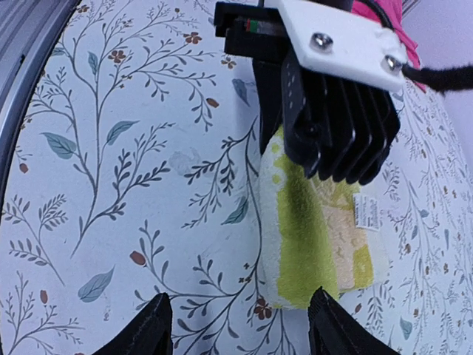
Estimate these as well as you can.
The distance from the fingertips to the white label is 154 mm.
The side-to-side move that centers the gripper on the yellow-green terry towel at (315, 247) is 44 mm right.
The along-axis distance from the fingertips to the yellow-green terry towel works out to 45 mm.
